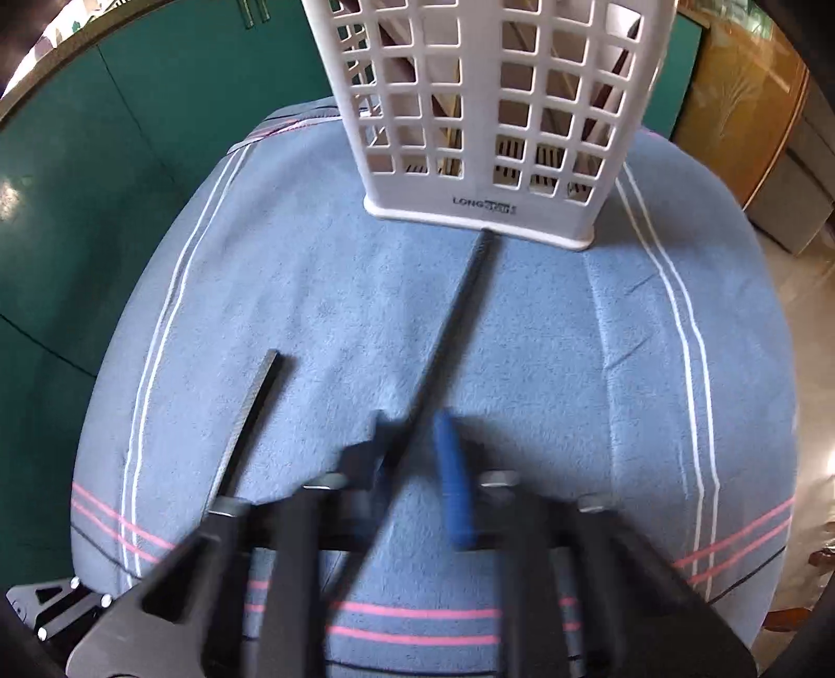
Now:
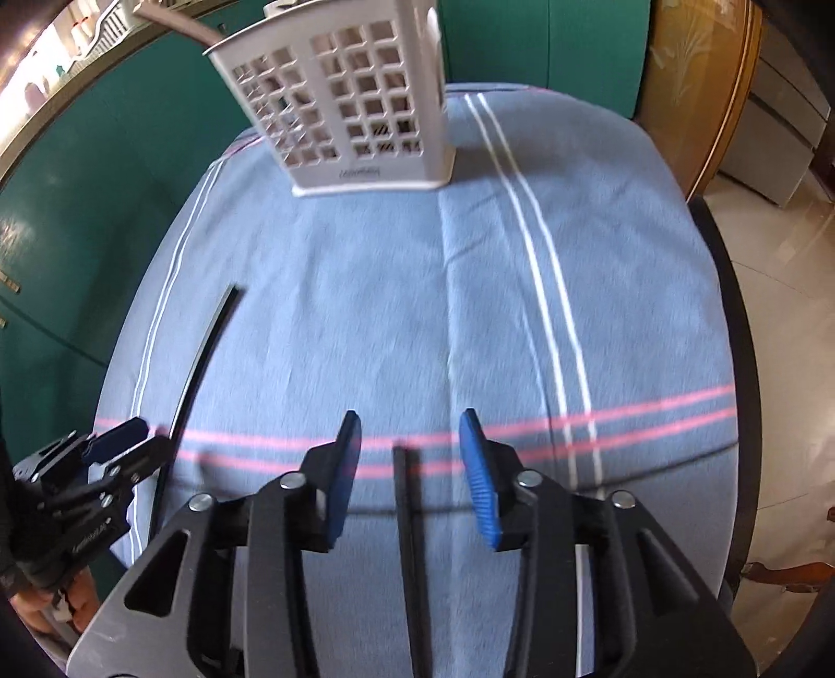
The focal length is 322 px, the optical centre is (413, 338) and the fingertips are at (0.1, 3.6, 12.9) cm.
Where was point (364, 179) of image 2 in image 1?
[487, 214]
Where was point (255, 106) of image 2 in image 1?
[350, 62]
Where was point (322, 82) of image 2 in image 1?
[491, 55]
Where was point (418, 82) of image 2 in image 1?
[632, 112]
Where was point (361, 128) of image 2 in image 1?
[519, 145]
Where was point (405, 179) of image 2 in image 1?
[545, 229]
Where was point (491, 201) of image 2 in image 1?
[647, 284]
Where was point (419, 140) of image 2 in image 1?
[593, 185]
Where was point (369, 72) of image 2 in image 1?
[574, 69]
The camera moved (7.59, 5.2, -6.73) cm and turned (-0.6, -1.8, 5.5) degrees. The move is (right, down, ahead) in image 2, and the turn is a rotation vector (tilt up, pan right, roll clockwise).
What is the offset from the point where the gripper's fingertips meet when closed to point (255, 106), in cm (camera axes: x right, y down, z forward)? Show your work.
In image 1: (350, 62)
Lens distortion: too large to triangulate
Depth by eye: about 16.2 cm
Right of the camera: about -11.2 cm
Down from the camera: about -16.5 cm
From the fingertips = (right, down, depth) - fingertips = (-11.2, -16.5, 16.2) - (0.1, 3.6, 12.9) = (-11.3, -20.1, 3.3) cm
Is that point where the fingertips would close? no
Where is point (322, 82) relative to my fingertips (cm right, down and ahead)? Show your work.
In image 1: (491, 55)
Lens distortion: too large to triangulate
Depth by eye: about 14.5 cm
Right of the camera: about -5.6 cm
Down from the camera: about -15.8 cm
From the fingertips = (right, down, depth) - fingertips = (-5.6, -15.8, 14.5) - (0.1, 3.6, 12.9) = (-5.7, -19.4, 1.6) cm
Is that point where the fingertips would close? no
